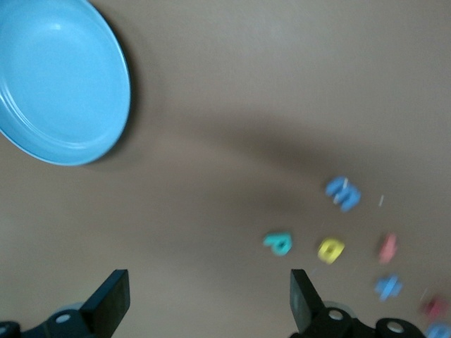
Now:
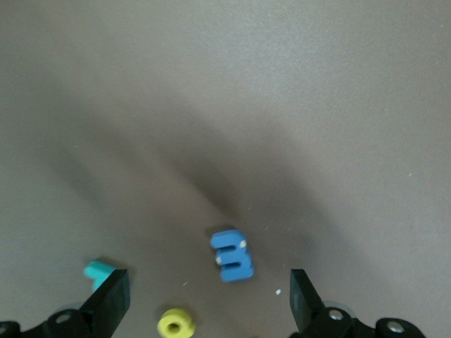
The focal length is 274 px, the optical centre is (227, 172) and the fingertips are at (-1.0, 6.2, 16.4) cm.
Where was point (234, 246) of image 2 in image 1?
[341, 187]
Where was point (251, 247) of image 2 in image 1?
[352, 179]
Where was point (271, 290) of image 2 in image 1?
[377, 201]
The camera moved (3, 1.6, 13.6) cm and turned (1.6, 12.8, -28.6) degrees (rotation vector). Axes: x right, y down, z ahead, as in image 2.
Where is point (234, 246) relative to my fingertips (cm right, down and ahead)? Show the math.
Match in image 1: (341, 187)
Lens distortion: small
Without the rotation = (341, 187) rotated by (-1.6, -12.8, 28.6) degrees = (256, 229)
Disparity in x = 256 − 234 = 22 px
Pixels from centre = 256 − 227 = 29 px
Depth = (focal length × move right − pixels from centre × move ahead) ÷ disparity = (274 × 3 − 29 × 13.6) ÷ 22 = (822 − 394.4) ÷ 22 = 427.6 ÷ 22 = 19.4 cm
Right of the camera = (x − centre x) × depth ÷ focal length = (234 − 227) × 19.4 ÷ 274 = 0.5 cm
Down from the camera = (y − centre y) × depth ÷ focal length = (246 − 172) × 19.4 ÷ 274 = 5.2 cm
From the fingertips = (right, down, depth) − fingertips = (0.5, 5.2, 19.4) − (-1.0, 6.2, 16.4) = (1.5, -1.0, 3.0) cm
Would the fingertips close on that exact spot? no
